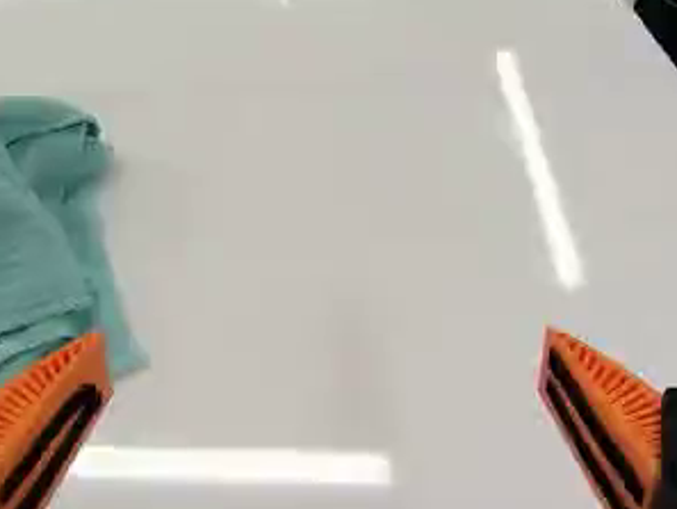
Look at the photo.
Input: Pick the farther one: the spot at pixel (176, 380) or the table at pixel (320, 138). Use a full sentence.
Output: Out of the spot at pixel (176, 380) and the table at pixel (320, 138), the one further from the camera is the table at pixel (320, 138).
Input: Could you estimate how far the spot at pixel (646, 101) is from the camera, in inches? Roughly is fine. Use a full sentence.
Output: The spot at pixel (646, 101) sits 16 inches from the camera.
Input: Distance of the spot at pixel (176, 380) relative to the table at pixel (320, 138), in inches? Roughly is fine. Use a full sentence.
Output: The table at pixel (320, 138) and the spot at pixel (176, 380) sit about 8 inches from each other.
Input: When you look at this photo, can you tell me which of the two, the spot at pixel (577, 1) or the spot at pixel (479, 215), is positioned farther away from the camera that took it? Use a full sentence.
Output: For the spot at pixel (577, 1) versus the spot at pixel (479, 215), the deeper object is the spot at pixel (577, 1).
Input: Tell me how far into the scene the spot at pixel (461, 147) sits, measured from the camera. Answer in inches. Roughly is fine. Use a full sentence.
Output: The photo places the spot at pixel (461, 147) at a depth of 14 inches.
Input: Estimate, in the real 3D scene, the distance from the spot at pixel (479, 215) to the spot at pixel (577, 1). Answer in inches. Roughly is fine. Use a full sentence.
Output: The straight-line distance between the spot at pixel (479, 215) and the spot at pixel (577, 1) is 12 inches.
